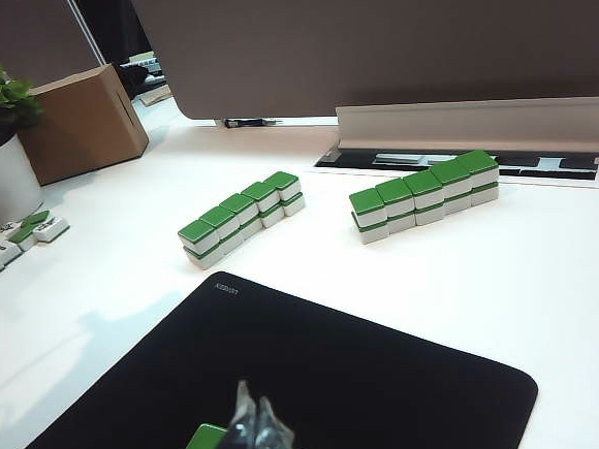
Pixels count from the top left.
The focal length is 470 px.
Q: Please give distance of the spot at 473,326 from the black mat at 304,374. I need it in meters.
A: 0.151 m
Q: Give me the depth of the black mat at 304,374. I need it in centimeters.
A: 40.7 cm
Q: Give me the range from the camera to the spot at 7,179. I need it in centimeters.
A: 82.0 cm
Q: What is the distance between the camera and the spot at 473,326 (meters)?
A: 0.404 m
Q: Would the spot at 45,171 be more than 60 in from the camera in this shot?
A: No
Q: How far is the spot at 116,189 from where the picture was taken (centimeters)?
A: 86.8 cm
